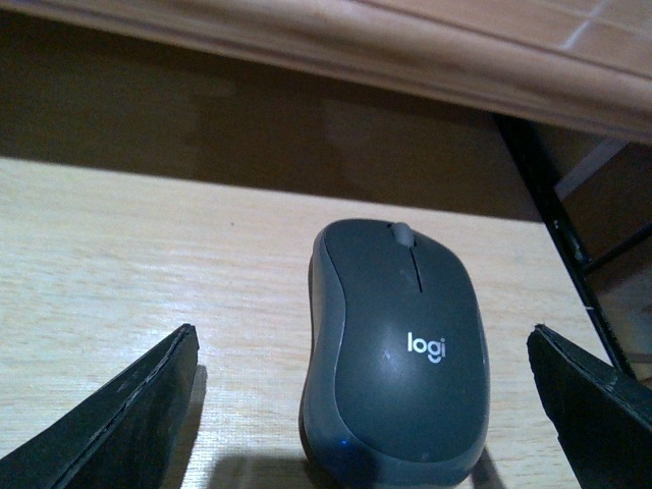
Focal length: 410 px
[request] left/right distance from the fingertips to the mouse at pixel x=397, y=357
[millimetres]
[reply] Just about 12 millimetres to the right.
